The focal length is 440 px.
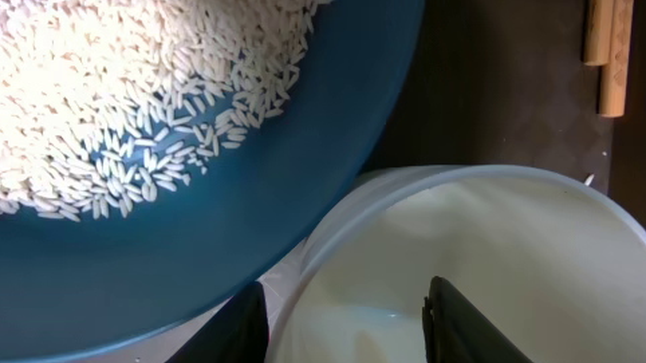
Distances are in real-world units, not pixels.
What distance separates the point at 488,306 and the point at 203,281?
0.086 meters

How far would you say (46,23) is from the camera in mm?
130

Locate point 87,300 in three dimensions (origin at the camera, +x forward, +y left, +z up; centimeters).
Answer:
(12.0, 6.3, -3.2)

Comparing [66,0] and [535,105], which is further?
[535,105]

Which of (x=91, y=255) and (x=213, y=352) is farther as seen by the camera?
(x=91, y=255)

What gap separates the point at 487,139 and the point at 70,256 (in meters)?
0.143

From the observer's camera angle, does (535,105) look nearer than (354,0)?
No

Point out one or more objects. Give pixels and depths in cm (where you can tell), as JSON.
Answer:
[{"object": "white cup", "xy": [531, 271]}, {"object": "dish", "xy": [195, 276], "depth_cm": 11.7}]

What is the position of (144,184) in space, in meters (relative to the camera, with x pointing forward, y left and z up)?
(0.146, 0.059, -0.001)

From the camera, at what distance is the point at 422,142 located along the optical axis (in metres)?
0.153

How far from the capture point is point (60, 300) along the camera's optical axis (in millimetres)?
121

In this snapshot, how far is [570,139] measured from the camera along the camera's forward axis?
0.508 feet

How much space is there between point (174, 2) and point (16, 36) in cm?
4.7

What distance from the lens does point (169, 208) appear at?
146mm

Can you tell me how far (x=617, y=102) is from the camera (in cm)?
14.8

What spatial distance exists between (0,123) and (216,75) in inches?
2.69

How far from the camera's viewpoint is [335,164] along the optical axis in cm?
10.9

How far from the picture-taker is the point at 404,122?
0.151 m
